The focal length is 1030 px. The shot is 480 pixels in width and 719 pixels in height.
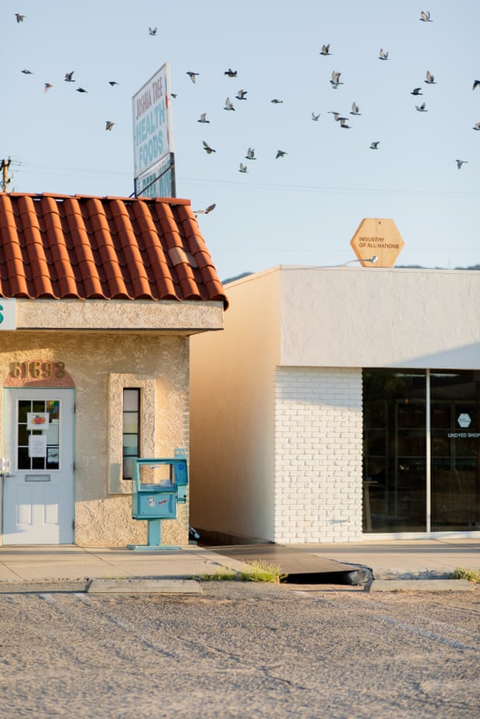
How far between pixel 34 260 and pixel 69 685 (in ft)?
27.6

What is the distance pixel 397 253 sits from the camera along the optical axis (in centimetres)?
1861

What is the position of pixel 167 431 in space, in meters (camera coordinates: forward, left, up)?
(15.27, 1.08, -1.06)

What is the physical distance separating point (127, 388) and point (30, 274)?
2.18 metres

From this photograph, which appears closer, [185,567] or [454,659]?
[454,659]

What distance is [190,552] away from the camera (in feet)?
47.2

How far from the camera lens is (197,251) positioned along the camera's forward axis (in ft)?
49.8

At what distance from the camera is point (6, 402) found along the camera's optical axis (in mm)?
14719

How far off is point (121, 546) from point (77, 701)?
844 centimetres

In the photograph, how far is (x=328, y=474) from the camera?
16141mm

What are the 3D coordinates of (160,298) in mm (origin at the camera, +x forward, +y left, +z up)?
(14375, 1110, 861)

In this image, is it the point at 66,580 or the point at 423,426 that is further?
the point at 423,426

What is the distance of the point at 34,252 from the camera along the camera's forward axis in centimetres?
1444

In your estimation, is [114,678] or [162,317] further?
[162,317]

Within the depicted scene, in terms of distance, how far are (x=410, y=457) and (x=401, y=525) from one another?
111 cm

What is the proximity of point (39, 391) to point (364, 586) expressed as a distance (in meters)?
5.55

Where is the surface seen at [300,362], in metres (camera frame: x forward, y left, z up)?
(15.92, -0.93, -0.04)

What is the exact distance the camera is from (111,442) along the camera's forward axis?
1484 centimetres

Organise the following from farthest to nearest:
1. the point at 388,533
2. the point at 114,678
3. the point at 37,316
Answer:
the point at 388,533, the point at 37,316, the point at 114,678

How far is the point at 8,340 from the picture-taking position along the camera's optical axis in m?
14.7

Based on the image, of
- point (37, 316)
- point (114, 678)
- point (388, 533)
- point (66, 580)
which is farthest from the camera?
point (388, 533)

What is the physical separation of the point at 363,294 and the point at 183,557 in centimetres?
522

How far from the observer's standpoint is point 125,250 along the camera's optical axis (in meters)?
14.9
